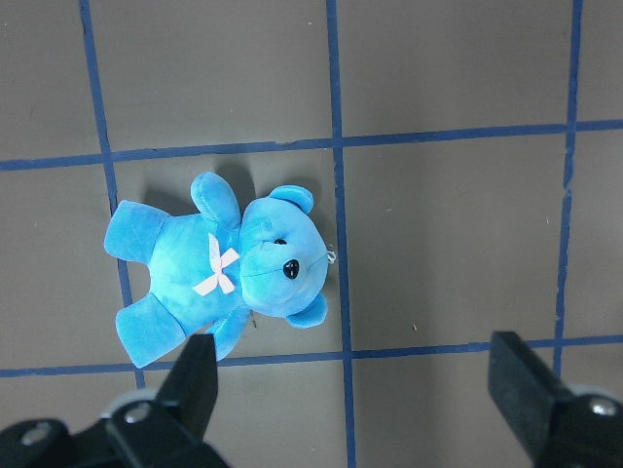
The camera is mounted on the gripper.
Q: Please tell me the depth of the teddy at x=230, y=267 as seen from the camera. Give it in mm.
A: That's 423 mm.
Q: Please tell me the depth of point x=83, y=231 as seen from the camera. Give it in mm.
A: That's 476 mm.
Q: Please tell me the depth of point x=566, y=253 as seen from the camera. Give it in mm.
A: That's 482 mm.
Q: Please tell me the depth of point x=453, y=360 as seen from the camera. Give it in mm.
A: That's 498 mm.
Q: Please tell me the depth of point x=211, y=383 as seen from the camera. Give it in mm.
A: That's 135 mm.
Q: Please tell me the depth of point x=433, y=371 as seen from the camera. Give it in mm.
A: That's 499 mm.
